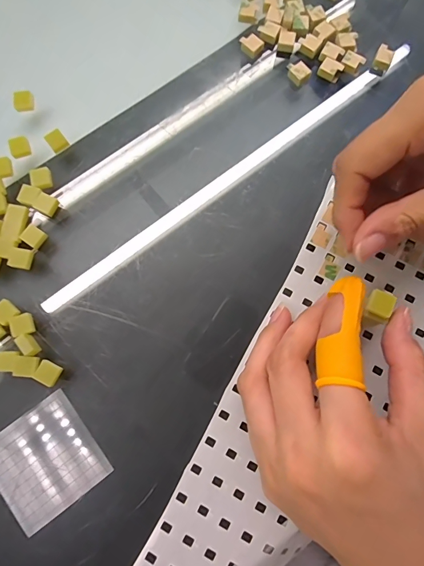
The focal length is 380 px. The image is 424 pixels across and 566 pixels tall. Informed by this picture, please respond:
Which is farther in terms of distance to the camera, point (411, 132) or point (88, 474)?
point (88, 474)

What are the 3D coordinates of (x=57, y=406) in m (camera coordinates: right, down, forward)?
(-0.956, 0.765, 2.326)

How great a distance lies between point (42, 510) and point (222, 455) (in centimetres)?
271.5

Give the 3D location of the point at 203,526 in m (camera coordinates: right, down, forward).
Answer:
(-0.004, 0.117, 0.181)

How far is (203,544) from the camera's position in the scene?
17.9 cm

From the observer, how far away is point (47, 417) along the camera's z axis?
231.0cm

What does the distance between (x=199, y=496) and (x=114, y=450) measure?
2484 mm

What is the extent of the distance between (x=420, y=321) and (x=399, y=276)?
26mm

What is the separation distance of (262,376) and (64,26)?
43.79 inches

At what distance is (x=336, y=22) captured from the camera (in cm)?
23.5

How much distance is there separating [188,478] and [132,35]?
1.093 m

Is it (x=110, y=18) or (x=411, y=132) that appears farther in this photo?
(x=110, y=18)

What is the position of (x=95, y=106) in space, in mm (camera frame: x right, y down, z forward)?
(-346, -522, 1113)

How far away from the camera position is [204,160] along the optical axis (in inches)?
39.20

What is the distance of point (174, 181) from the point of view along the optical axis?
1010mm

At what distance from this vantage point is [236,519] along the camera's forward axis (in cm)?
18.2

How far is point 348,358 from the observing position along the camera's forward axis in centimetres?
15.2

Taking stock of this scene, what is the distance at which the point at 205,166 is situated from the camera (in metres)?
1.002

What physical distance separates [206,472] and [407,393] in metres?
0.102

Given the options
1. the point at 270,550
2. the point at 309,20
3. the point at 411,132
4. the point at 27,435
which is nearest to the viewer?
the point at 411,132

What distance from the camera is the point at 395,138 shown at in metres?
0.153

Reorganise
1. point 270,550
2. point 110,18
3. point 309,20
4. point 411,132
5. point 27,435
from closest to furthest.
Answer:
point 411,132
point 270,550
point 309,20
point 110,18
point 27,435
